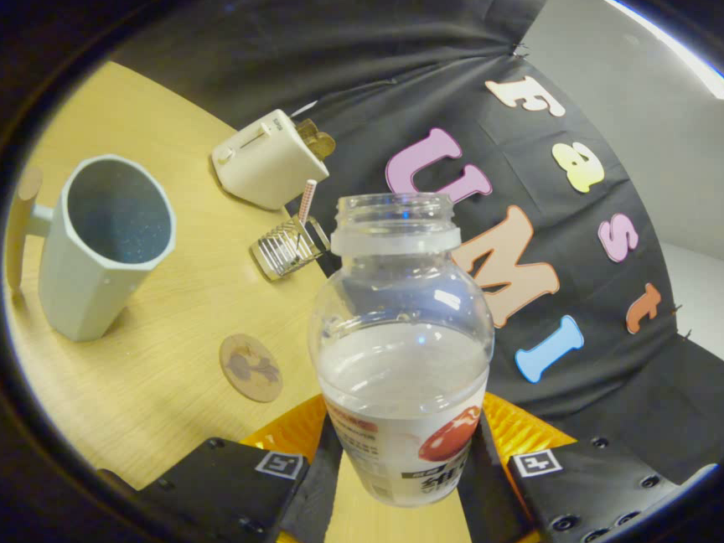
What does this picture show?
A gripper holds an open clear bottle over a wooden table with a pale blue mug, a small toaster, a little metal rack and a round coaster, in front of a black cloth with colourful letters on it.
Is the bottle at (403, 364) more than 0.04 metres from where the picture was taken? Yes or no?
Yes
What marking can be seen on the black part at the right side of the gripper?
It has a square black-and-white marker on it.
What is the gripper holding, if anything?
It is holding a clear plastic bottle with some liquid in it.
